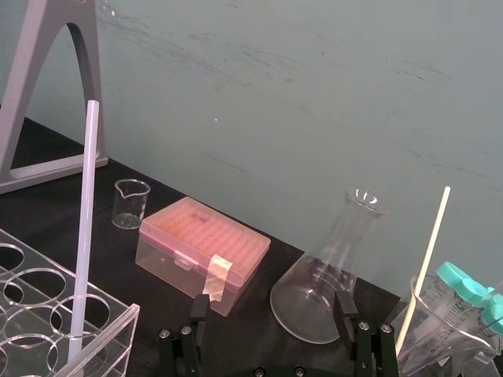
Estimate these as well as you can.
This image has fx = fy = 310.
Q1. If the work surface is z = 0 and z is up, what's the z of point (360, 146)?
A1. 114 mm

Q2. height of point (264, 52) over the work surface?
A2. 215 mm

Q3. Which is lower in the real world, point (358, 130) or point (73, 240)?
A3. point (73, 240)

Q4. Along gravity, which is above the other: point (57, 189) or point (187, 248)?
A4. point (187, 248)

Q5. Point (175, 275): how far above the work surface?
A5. 17 mm

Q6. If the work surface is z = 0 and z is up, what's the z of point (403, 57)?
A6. 288 mm

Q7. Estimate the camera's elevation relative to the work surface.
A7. 247 mm

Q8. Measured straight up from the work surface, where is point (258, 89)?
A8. 142 mm

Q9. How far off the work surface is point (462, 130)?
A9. 211 mm

